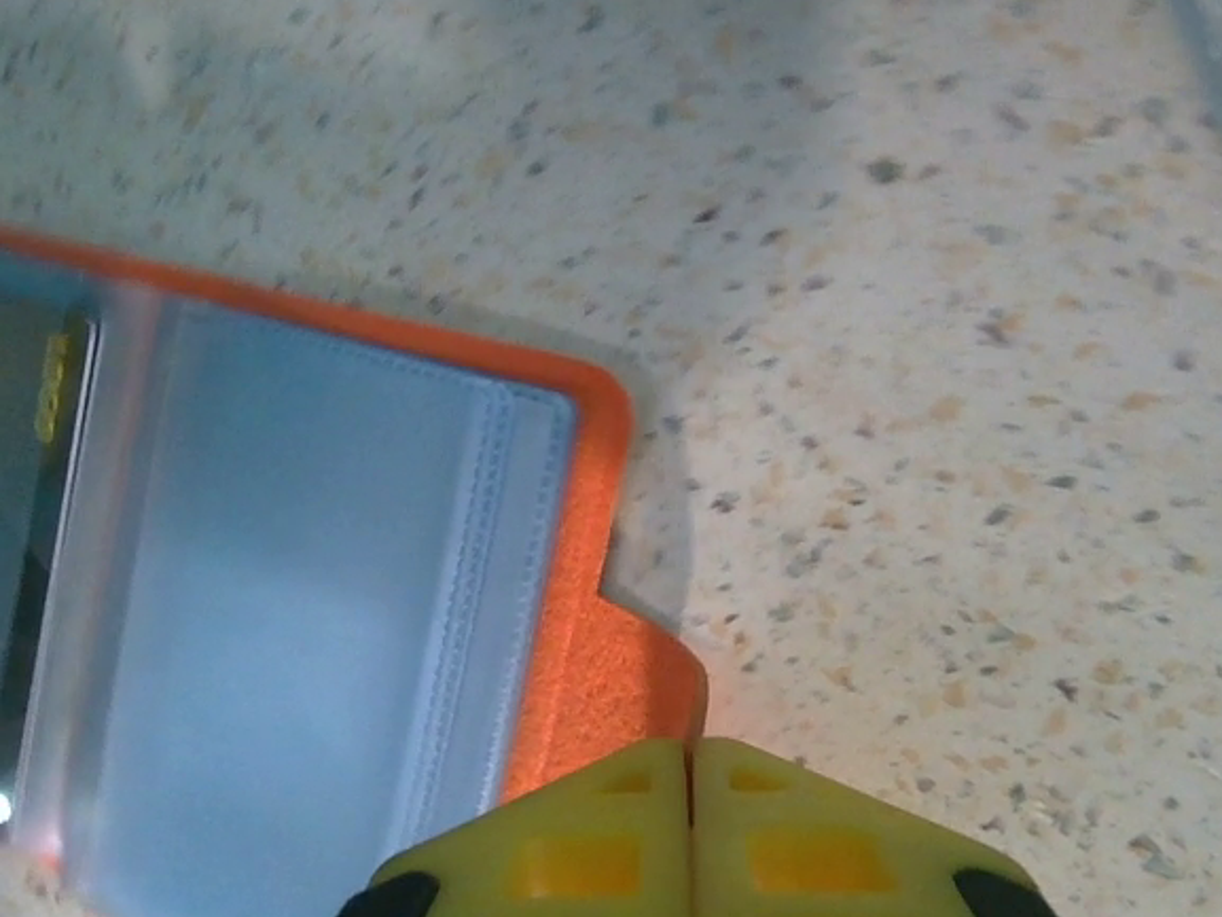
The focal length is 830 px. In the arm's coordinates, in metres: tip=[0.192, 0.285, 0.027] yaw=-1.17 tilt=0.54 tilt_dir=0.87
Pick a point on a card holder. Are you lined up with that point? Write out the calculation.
Card holder: pixel (331, 636)
Going straight down, the gripper lands at: (727, 737)
Offset right in the picture ≈ -0.058 m
Offset up in the picture ≈ 0.012 m
Picture right, in the arm's axes = (cos(yaw), sin(yaw)) = (cos(-1.17), sin(-1.17)) = (0.390, -0.921)
Picture up, in the arm's axes = (-sin(yaw), cos(yaw)) = (0.921, 0.390)
Move = offset right × picture right + offset up × picture up = -0.058 × (0.390, -0.921) + 0.012 × (0.921, 0.390) = (-0.012, 0.058) m
New position = tip + move = (0.192, 0.285) + (-0.012, 0.058) = (0.180, 0.343) m
Distance to move = √((-0.012)² + 0.058²) = 0.059 m
Lined up (within 0.02 m)? 0.059 ≥ 0.02, so no
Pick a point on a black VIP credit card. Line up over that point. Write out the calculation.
Black VIP credit card: pixel (45, 342)
Going straight down, the gripper lands at: (727, 737)
Offset right in the picture ≈ -0.108 m
Offset up in the picture ≈ 0.058 m
Picture right, in the arm's axes = (cos(yaw), sin(yaw)) = (cos(-1.17), sin(-1.17)) = (0.390, -0.921)
Picture up, in the arm's axes = (-sin(yaw), cos(yaw)) = (0.921, 0.390)
Move = offset right × picture right + offset up × picture up = -0.108 × (0.390, -0.921) + 0.058 × (0.921, 0.390) = (0.011, 0.122) m
New position = tip + move = (0.192, 0.285) + (0.011, 0.122) = (0.203, 0.407) m
Distance to move = √(0.011² + 0.122²) = 0.122 m
Lined up already (within 0.02 m)? 0.122 ≥ 0.02, so no
